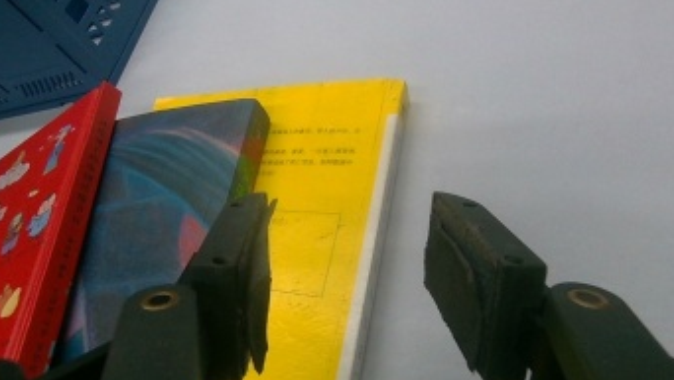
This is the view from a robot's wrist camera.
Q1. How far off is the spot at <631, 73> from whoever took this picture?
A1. Its depth is about 17.8 cm.

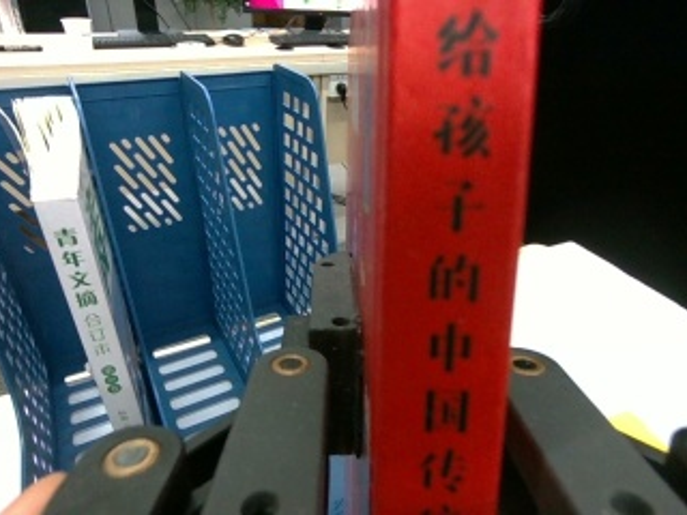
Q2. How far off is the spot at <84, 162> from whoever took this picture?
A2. Its depth is about 25.8 cm.

